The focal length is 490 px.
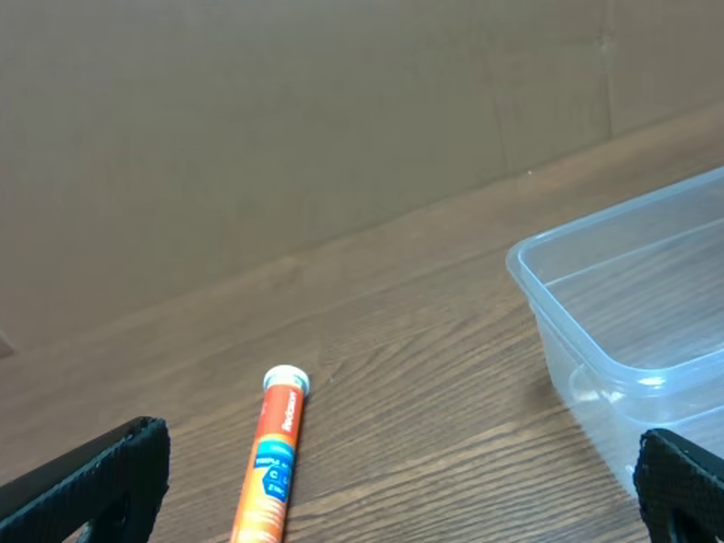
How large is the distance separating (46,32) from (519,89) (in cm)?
50.0

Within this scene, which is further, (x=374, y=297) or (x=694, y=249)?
(x=374, y=297)

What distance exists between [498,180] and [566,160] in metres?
0.088

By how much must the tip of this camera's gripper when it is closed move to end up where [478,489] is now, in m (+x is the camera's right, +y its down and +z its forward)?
(0.058, 0.088, 0.173)

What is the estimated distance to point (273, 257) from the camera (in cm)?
63.3

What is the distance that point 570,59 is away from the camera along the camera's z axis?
0.564 m

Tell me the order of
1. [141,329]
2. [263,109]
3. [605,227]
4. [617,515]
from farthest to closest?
[141,329]
[263,109]
[605,227]
[617,515]

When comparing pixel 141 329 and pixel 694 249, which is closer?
pixel 694 249

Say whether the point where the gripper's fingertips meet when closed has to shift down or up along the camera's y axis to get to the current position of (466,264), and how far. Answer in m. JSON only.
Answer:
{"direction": "up", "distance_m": 0.041}

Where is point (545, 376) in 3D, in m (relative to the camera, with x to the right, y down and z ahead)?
(0.123, 0.071, 0.320)

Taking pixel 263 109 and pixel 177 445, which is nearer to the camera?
pixel 177 445

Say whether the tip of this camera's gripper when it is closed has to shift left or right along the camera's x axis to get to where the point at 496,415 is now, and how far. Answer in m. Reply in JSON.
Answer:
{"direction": "right", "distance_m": 0.079}

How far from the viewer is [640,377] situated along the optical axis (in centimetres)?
16.9

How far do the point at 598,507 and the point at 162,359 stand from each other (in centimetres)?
42.4

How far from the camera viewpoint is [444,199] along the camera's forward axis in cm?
62.4

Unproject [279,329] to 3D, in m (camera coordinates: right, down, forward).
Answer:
(-0.079, 0.057, 0.486)

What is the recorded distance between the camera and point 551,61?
1.843ft

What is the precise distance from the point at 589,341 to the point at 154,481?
162mm

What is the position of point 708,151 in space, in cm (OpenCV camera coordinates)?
(38.0, -13.2, 50.5)

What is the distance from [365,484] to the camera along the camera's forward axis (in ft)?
0.971

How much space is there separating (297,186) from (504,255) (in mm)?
265

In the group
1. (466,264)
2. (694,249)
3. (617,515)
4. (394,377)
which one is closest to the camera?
(617,515)

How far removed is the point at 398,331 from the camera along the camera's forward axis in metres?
0.418

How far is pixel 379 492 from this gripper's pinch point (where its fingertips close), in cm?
21.7

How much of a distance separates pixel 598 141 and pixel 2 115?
678mm

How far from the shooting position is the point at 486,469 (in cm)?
27.6

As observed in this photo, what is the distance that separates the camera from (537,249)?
27.5cm
